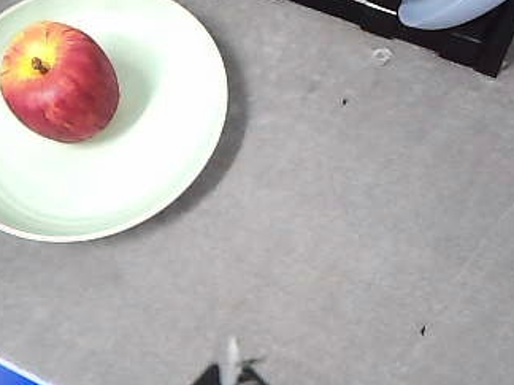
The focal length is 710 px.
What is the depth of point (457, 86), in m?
0.484
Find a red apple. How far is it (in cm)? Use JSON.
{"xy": [59, 80], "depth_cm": 43.4}
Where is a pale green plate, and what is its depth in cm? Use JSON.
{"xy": [138, 137], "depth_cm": 49.1}
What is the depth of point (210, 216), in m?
0.468
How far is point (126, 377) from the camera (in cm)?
43.4
